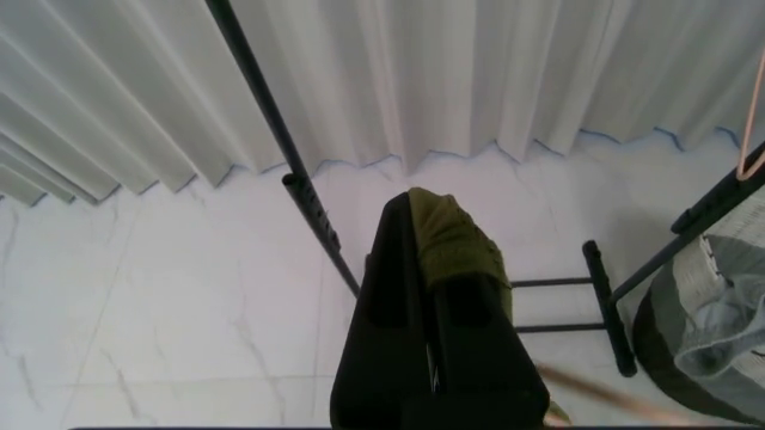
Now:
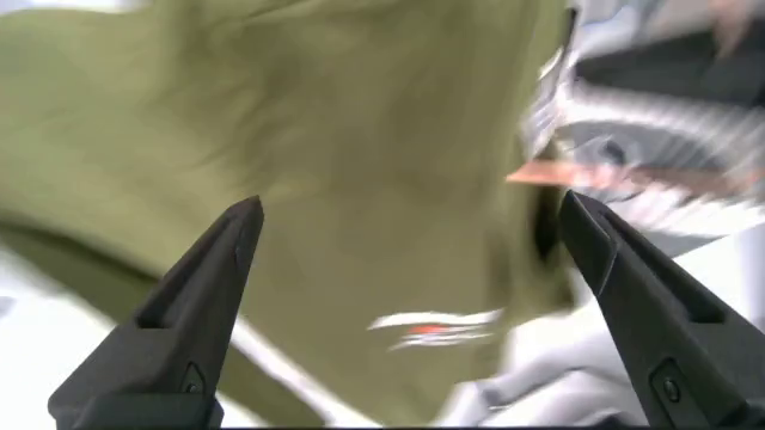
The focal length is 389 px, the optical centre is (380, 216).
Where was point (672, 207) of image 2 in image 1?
out of view
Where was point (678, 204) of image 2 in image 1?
out of view
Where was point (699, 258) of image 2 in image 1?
out of view
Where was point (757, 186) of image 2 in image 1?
out of view
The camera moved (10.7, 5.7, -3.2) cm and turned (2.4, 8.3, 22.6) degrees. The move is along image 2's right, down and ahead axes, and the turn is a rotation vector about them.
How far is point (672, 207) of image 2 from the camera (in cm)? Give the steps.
In image 1: out of view, so can't triangulate
Depth ≈ 80.5 cm
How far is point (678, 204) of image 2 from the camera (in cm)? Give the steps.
In image 1: out of view, so can't triangulate
Depth ≈ 79.1 cm
